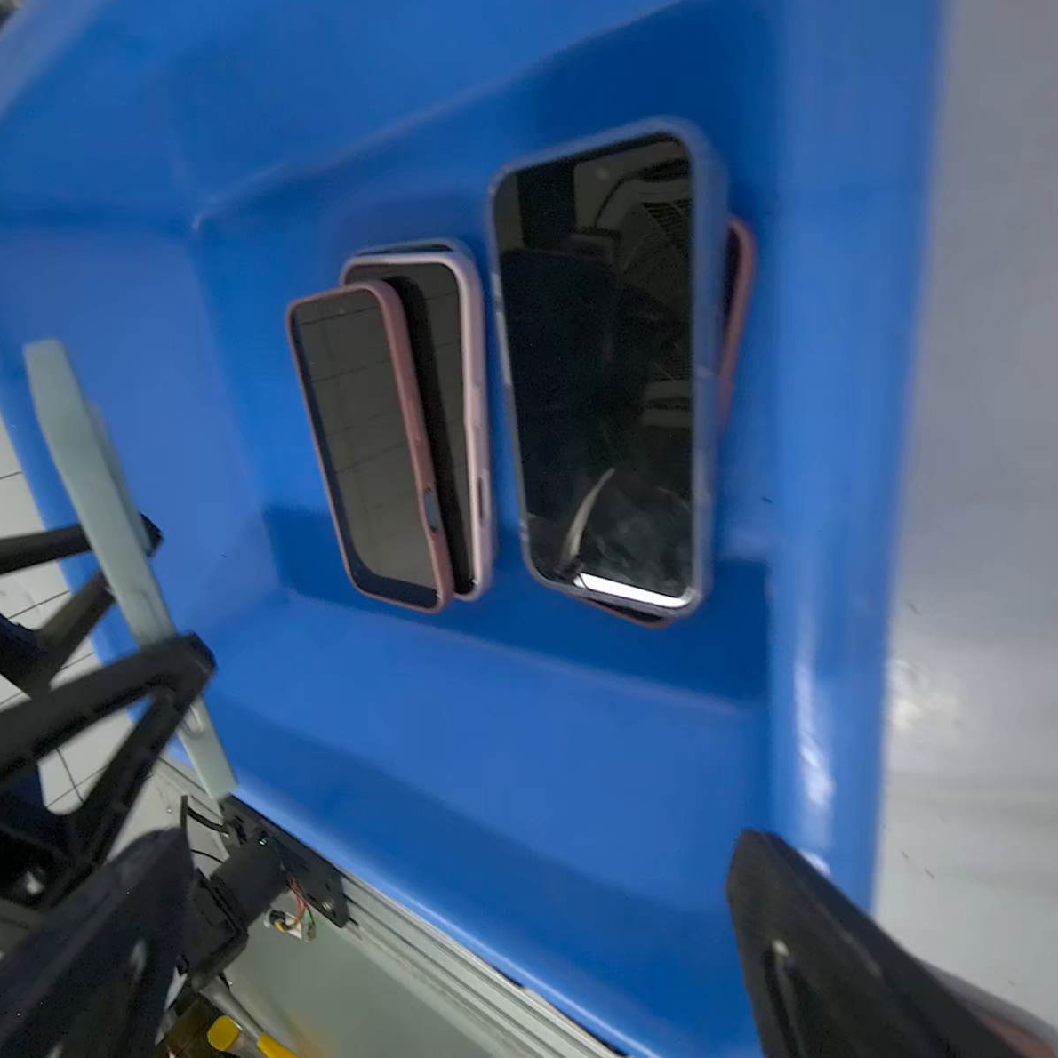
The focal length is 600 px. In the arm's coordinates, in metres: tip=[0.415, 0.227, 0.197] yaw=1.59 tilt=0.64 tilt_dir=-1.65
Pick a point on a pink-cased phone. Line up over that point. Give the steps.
Pink-cased phone: at (402, 597)
Going straight down, the gripper lands at: (748, 512)
Error right in the image ≈ -0.151 m
Error up in the image ≈ -0.072 m
Image right, in the arm's axes = (cos(yaw), sin(yaw)) = (cos(1.59), sin(1.59)) = (-0.019, 1.000)
Image up, in the arm's axes = (-sin(yaw), cos(yaw)) = (-1.000, -0.019)
Move = error right × image right + error up × image up = -0.151 × (-0.019, 1.000) + (-0.072) × (-1.000, -0.019) = (0.075, -0.150) m
Goal = tip + move = (0.415, 0.227) + (0.075, -0.150) = (0.490, 0.077) m
Distance to move = √(0.075² + (-0.150)²) = 0.168 m
Lined up before the move (within 0.02 m)? 0.168 ≥ 0.02, so no
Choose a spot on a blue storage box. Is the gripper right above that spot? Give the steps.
Blue storage box: at (532, 759)
Going straight down, the gripper lands at: (748, 512)
Error right in the image ≈ -0.057 m
Error up in the image ≈ -0.106 m
Image right, in the arm's axes = (cos(yaw), sin(yaw)) = (cos(1.59), sin(1.59)) = (-0.019, 1.000)
Image up, in the arm's axes = (-sin(yaw), cos(yaw)) = (-1.000, -0.019)
Move = error right × image right + error up × image up = -0.057 × (-0.019, 1.000) + (-0.106) × (-1.000, -0.019) = (0.107, -0.055) m
Goal = tip + move = (0.415, 0.227) + (0.107, -0.055) = (0.522, 0.172) m
Distance to move = √(0.107² + (-0.055)²) = 0.120 m
Lined up (within 0.02 m)? 0.120 ≥ 0.02, so no
